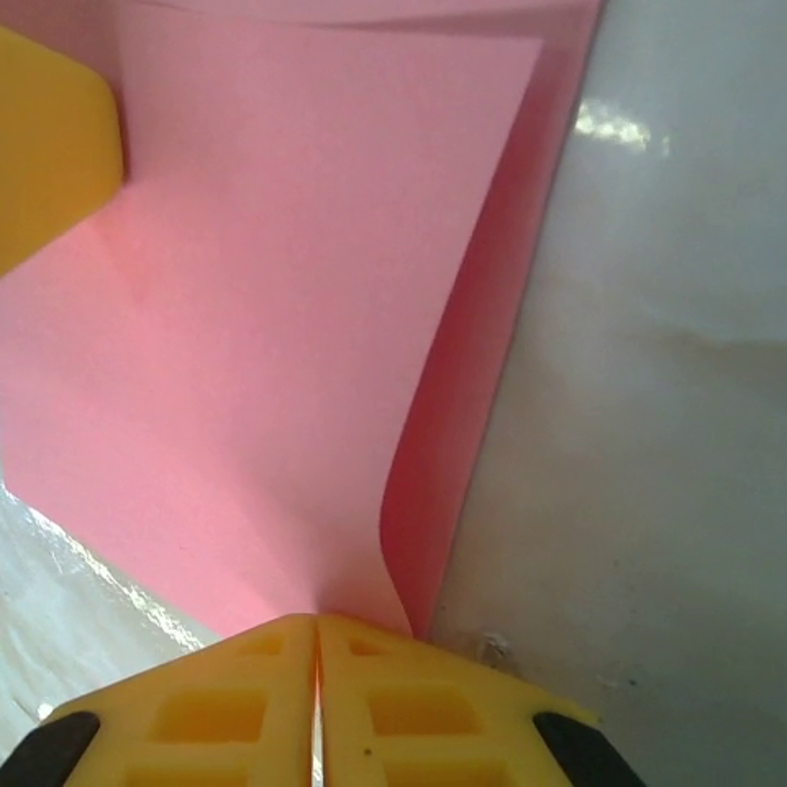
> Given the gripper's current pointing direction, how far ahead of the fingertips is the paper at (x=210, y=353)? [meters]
0.014
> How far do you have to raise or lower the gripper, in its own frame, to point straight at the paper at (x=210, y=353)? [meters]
up by 0.040
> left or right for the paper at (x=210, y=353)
left
